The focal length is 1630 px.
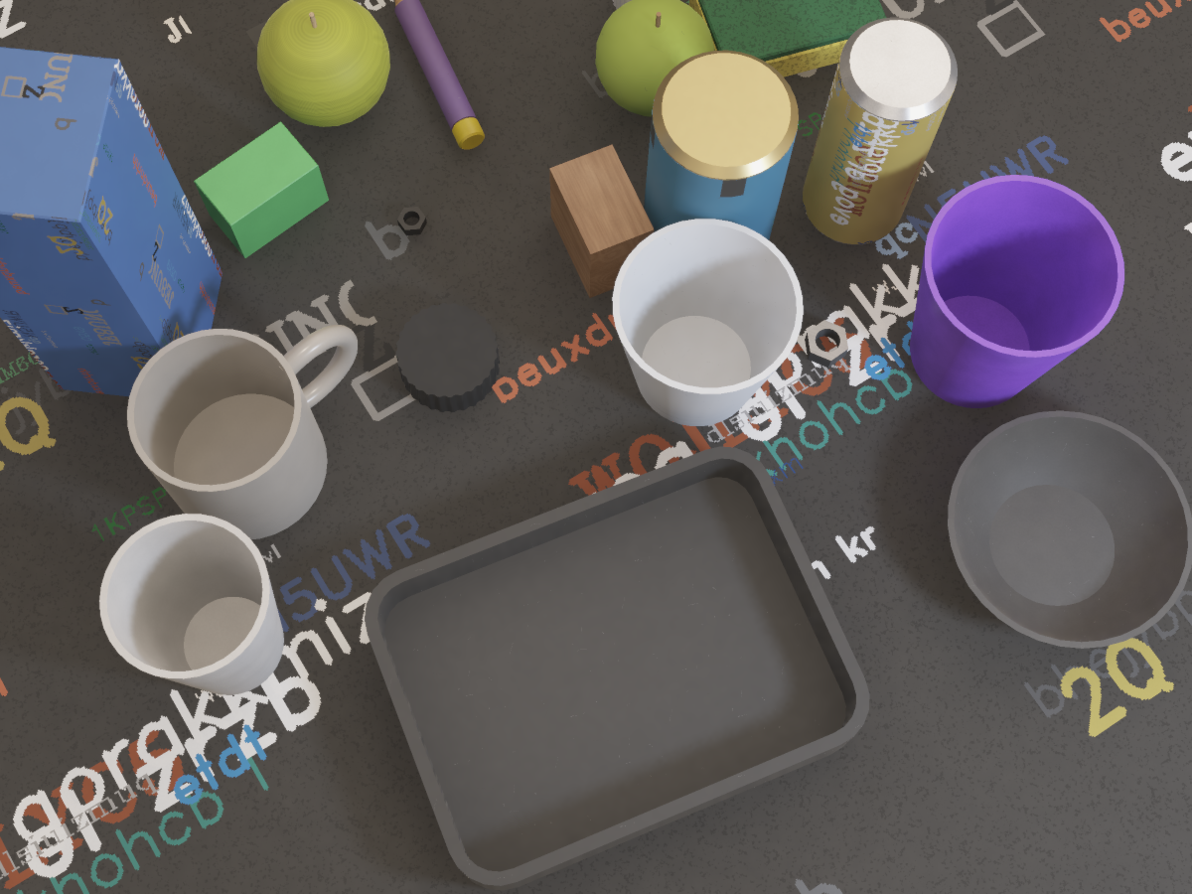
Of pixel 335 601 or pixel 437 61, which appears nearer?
pixel 335 601

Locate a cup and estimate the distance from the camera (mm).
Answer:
(193,605), 768 mm

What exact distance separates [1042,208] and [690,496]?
0.702ft

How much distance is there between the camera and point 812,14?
0.857 m

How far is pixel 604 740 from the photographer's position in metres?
0.759

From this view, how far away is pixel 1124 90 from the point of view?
2.878 ft

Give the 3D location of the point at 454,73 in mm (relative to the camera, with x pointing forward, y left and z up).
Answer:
(864, 75, 198)

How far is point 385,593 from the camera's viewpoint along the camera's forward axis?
0.751 metres

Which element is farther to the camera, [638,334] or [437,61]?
[437,61]

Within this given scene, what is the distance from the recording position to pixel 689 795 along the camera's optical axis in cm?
72.3

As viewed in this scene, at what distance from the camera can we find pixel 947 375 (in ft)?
2.569

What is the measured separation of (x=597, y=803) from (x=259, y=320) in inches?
11.65

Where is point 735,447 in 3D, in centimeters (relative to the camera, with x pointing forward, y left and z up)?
(81.0, -6.9, 0.0)

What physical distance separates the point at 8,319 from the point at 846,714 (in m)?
0.423

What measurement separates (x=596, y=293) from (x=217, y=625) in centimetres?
25.0

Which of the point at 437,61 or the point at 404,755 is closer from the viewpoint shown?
the point at 404,755

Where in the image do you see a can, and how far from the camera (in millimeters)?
(877, 128), 732 millimeters

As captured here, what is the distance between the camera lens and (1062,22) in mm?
890

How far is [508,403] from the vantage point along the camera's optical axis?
81.5 cm
